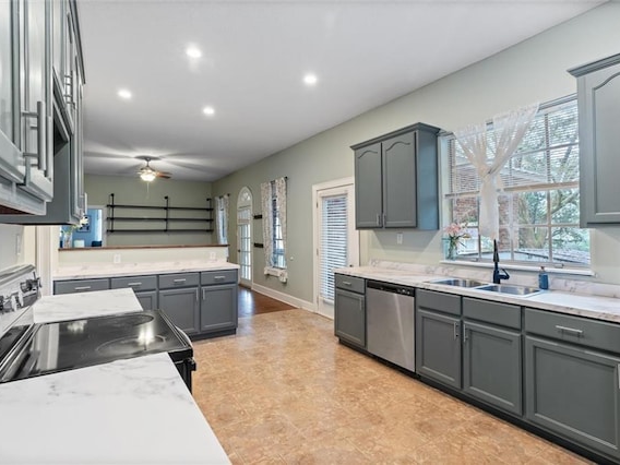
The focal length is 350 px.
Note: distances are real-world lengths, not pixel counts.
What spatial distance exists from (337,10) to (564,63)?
1837 millimetres

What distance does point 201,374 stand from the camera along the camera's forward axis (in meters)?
3.35

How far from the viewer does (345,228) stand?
5.16 meters

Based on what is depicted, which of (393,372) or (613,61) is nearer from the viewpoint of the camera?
(613,61)

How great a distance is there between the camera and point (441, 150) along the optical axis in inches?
148

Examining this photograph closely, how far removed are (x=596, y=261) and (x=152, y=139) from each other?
6.08 meters

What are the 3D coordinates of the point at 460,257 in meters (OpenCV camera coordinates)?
(1.52, 0.25, 3.59)

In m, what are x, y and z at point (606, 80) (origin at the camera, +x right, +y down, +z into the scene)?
(1.84, -0.95, 2.21)

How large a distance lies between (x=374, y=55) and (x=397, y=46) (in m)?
0.23

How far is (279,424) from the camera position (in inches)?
99.2

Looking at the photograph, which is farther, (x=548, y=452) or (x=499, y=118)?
(x=499, y=118)

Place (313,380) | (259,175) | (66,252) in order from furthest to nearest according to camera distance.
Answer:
(259,175), (66,252), (313,380)

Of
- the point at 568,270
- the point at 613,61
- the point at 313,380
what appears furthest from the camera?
the point at 313,380

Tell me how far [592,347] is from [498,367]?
24.9 inches

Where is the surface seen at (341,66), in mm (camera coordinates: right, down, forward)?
(303, -1627, 3453)

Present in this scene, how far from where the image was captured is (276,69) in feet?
11.5

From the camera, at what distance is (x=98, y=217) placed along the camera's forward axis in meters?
9.00

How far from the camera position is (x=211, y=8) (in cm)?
256

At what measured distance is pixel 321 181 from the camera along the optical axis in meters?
5.59

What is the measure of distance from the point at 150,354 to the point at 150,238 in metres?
9.14

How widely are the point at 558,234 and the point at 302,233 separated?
3.89 meters

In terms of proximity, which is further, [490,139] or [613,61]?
[490,139]

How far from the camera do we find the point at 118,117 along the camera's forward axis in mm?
4815
